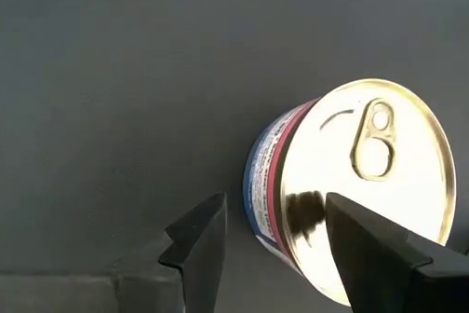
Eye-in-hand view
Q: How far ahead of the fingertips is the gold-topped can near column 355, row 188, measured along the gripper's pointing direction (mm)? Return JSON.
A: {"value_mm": 6}
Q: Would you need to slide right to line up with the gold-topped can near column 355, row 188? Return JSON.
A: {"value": true}
